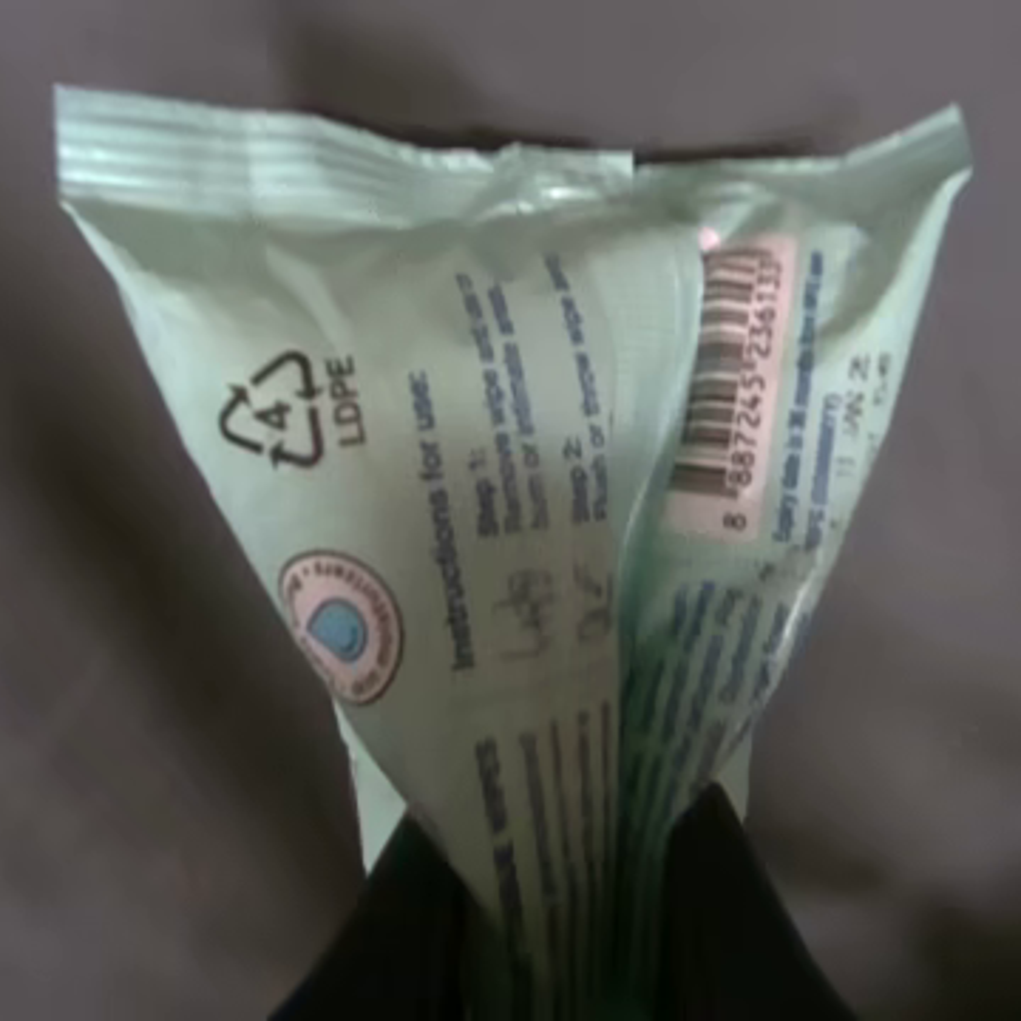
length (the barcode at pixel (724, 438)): 3 cm
